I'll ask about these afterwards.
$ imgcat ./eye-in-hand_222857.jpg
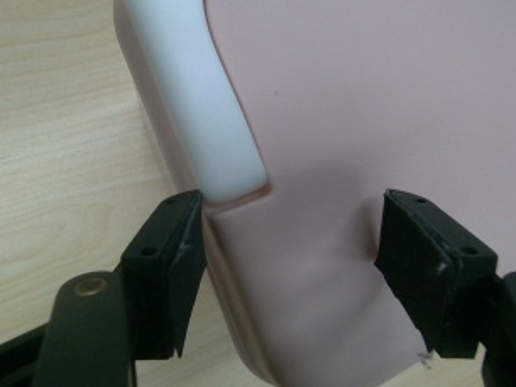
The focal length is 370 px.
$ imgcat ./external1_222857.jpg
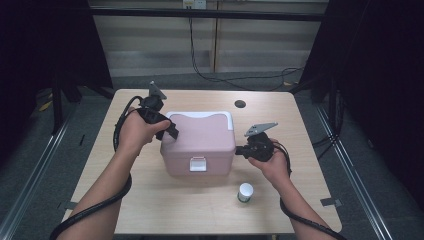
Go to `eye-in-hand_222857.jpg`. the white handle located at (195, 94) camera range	0.09 m
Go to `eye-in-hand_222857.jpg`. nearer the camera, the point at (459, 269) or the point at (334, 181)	the point at (459, 269)
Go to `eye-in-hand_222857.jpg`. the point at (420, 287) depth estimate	0.08 m
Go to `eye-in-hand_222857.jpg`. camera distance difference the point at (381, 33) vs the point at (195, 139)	0.03 m
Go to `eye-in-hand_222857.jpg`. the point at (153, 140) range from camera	0.24 m
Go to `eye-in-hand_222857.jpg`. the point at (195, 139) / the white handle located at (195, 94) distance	0.01 m
